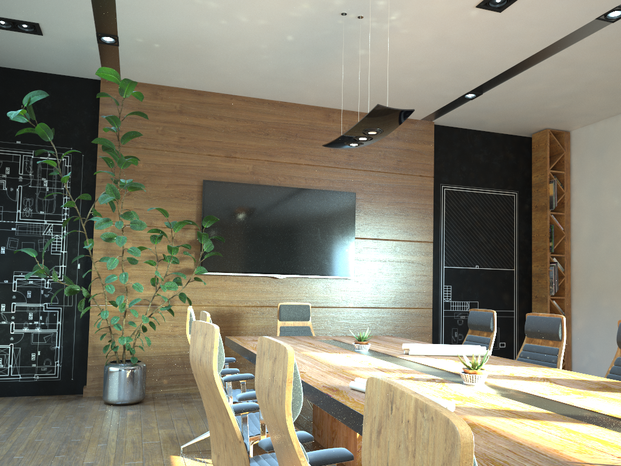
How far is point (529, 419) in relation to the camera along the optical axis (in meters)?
2.07

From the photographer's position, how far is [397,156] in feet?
24.6

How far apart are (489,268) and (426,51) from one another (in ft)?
12.2

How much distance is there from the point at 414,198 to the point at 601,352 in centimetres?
329

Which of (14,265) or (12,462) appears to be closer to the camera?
(12,462)

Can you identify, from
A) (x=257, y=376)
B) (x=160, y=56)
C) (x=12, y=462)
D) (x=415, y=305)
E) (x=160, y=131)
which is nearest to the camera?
(x=257, y=376)

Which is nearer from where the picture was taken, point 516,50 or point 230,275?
point 516,50

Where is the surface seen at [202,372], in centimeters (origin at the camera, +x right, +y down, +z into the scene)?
(-48, 50, 236)

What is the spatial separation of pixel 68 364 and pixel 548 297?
6.42 meters

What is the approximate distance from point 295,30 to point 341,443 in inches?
146

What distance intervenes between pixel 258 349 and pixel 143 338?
16.2ft

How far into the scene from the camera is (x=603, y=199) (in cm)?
741

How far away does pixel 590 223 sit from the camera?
7.60m

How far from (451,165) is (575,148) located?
1853 millimetres

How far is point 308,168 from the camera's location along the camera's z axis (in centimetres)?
709

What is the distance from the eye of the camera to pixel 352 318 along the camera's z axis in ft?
23.6

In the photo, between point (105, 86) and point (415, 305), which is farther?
point (415, 305)

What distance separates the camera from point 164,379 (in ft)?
21.0

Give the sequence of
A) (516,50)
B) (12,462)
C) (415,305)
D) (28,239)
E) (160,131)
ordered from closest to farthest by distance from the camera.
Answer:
(12,462) → (516,50) → (28,239) → (160,131) → (415,305)

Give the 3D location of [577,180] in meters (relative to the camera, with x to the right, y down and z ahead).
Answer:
(3.90, -1.13, 7.87)

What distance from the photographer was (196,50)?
18.2 ft

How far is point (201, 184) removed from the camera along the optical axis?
21.8 feet

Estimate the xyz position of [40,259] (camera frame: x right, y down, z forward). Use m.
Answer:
(-3.09, 0.02, 6.13)
